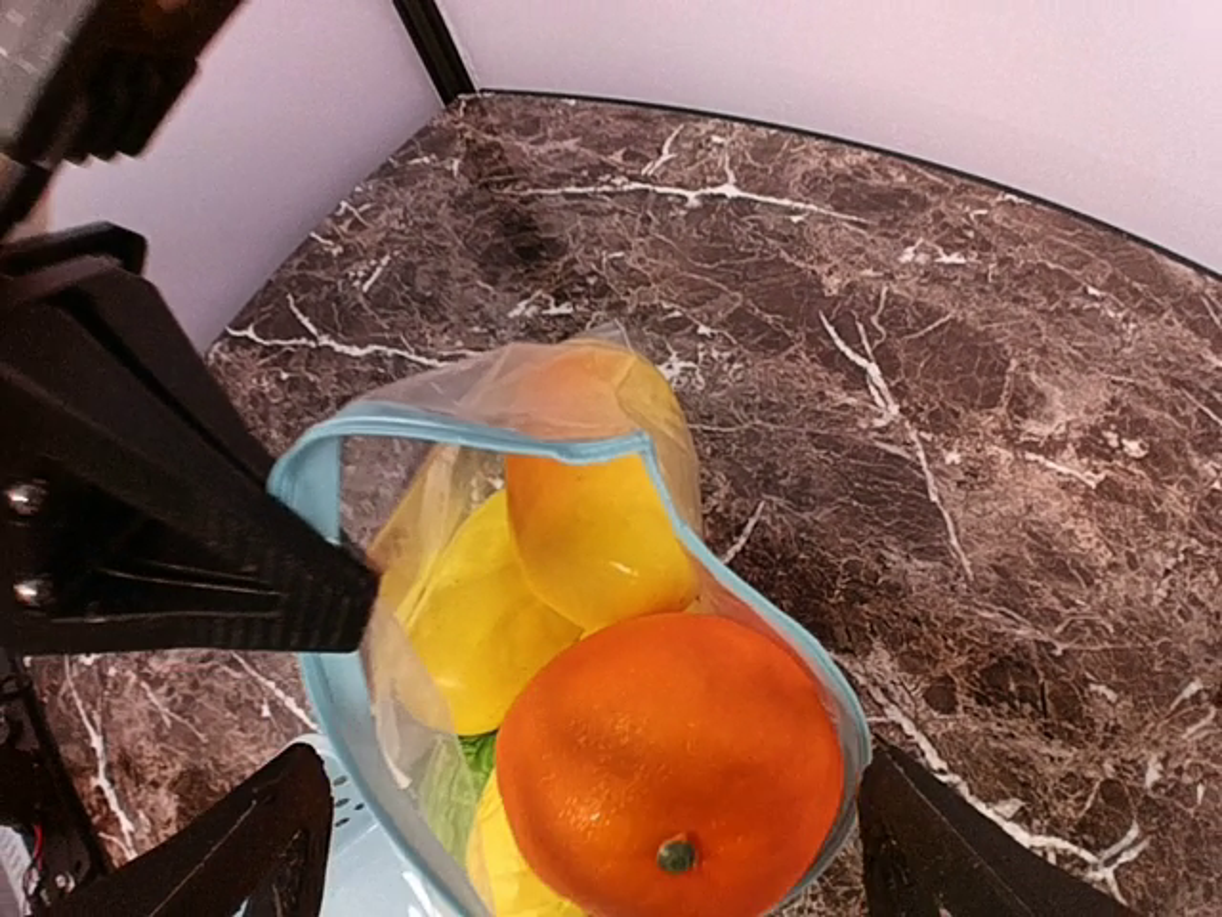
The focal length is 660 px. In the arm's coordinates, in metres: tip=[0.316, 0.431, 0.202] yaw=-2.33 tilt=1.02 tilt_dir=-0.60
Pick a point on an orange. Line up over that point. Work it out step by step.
Orange: pixel (673, 765)
Spot straight below the gripper: (624, 797)
Error right in the picture ≈ 0.009 m
Error up in the picture ≈ 0.006 m
Picture right, in the arm's axes = (cos(yaw), sin(yaw)) = (cos(-2.33), sin(-2.33)) = (-0.688, -0.725)
Picture up, in the arm's axes = (-sin(yaw), cos(yaw)) = (0.725, -0.688)
Move = error right × picture right + error up × picture up = 0.009 × (-0.688, -0.725) + 0.006 × (0.725, -0.688) = (-0.002, -0.011) m
Target = tip + move = (0.316, 0.431) + (-0.002, -0.011) = (0.314, 0.420) m
Length of the move = √((-0.002)² + (-0.011)²) = 0.011 m
Lined up already (within 0.02 m)? 0.011 < 0.02, so yes
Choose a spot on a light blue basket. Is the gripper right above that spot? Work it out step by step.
Light blue basket: pixel (388, 868)
Spot straight below the gripper: (624, 797)
Error right in the picture ≈ -0.149 m
Error up in the picture ≈ -0.033 m
Picture right, in the arm's axes = (cos(yaw), sin(yaw)) = (cos(-2.33), sin(-2.33)) = (-0.688, -0.725)
Picture up, in the arm's axes = (-sin(yaw), cos(yaw)) = (0.725, -0.688)
Move = error right × picture right + error up × picture up = -0.149 × (-0.688, -0.725) + (-0.033) × (0.725, -0.688) = (0.079, 0.131) m
Target = tip + move = (0.316, 0.431) + (0.079, 0.131) = (0.395, 0.562) m
Length of the move = √(0.079² + 0.131²) = 0.153 m
Lined up (within 0.02 m)? 0.153 ≥ 0.02, so no
